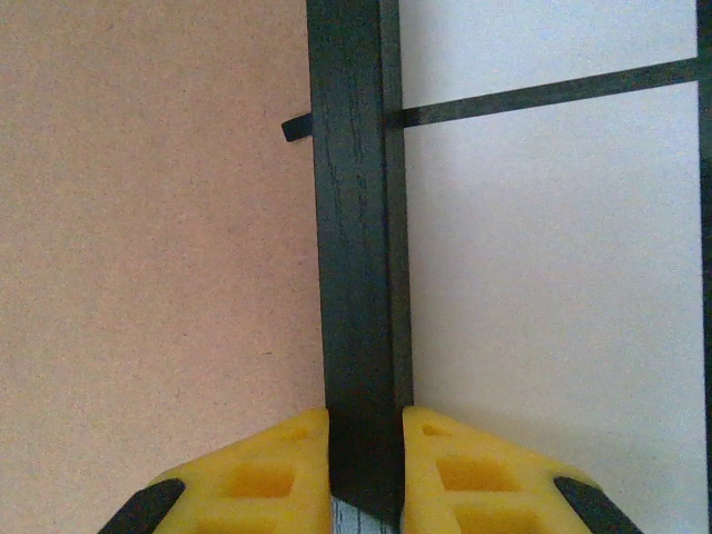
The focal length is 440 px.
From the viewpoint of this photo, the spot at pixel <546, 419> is 89 mm away.
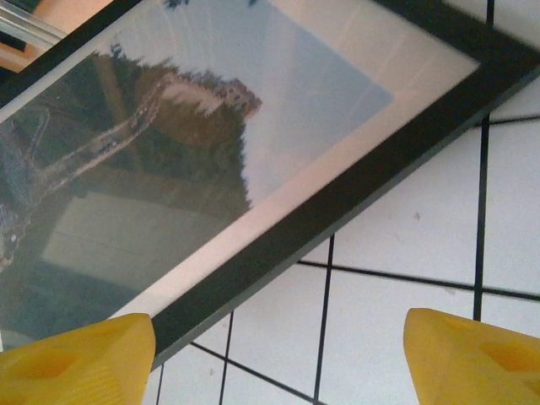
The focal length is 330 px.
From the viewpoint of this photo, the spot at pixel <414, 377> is 88 mm away.
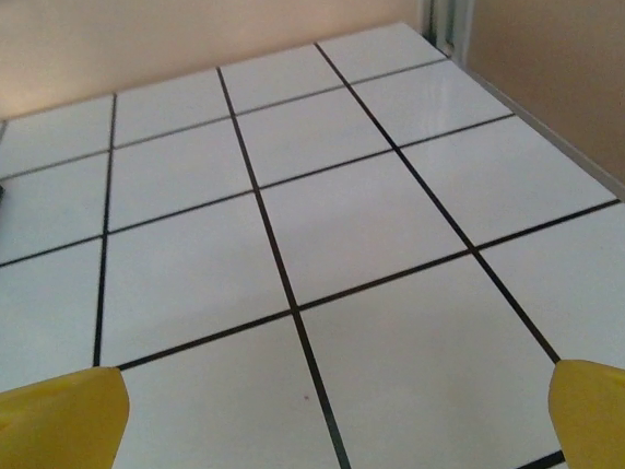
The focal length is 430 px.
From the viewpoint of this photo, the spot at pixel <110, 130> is 365 mm away.
